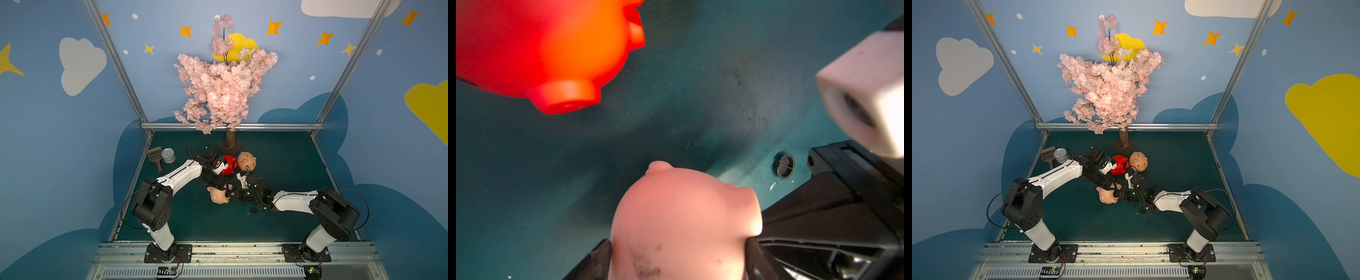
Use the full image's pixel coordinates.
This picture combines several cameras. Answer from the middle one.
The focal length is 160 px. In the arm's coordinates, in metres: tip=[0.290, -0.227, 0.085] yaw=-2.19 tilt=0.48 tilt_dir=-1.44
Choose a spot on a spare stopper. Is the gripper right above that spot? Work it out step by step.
Spare stopper: at (783, 166)
Going straight down, the gripper lands at: (678, 233)
Offset right in the image: about 0.183 m
Offset up in the image: about 0.002 m
Image right, in the arm's axes = (cos(yaw), sin(yaw)) = (cos(-2.19), sin(-2.19)) = (-0.580, -0.814)
Image up, in the arm's axes = (-sin(yaw), cos(yaw)) = (0.814, -0.580)
Move = offset right * image right + offset up * image up = 0.183 * (-0.580, -0.814) + 0.002 * (0.814, -0.580) = (-0.105, -0.150) m
Target = tip + move = (0.290, -0.227) + (-0.105, -0.150) = (0.185, -0.377) m
Distance to move = sqrt((-0.105)^2 + (-0.150)^2) = 0.183 m
Lined up (within 0.02 m)? 0.183 >= 0.02, so no
